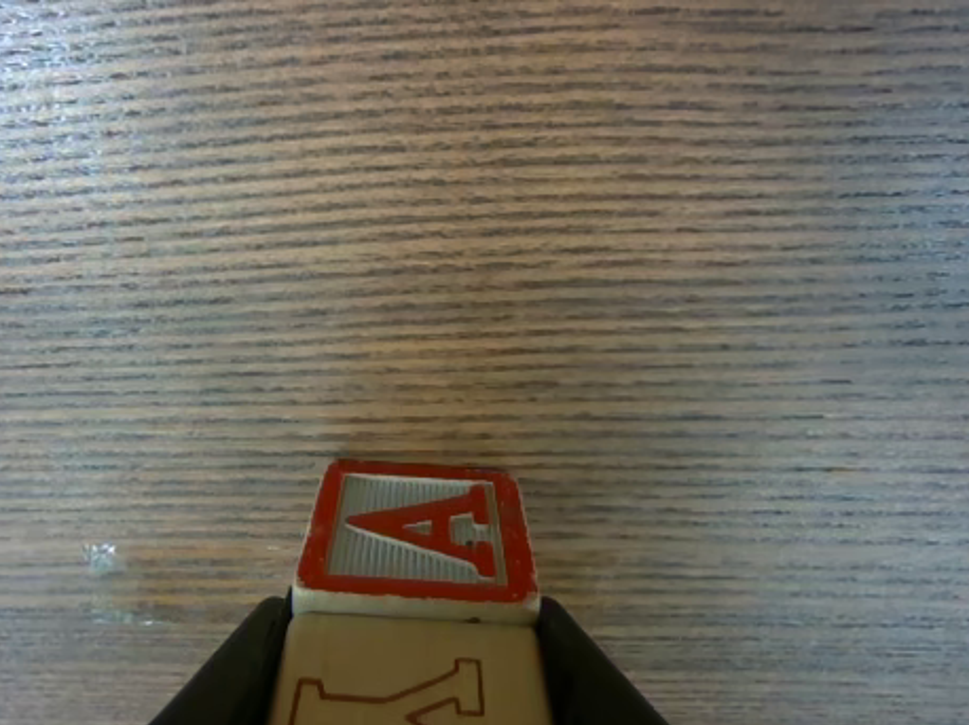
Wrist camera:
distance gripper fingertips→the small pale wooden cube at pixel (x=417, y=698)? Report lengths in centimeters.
That's about 2.5 cm.

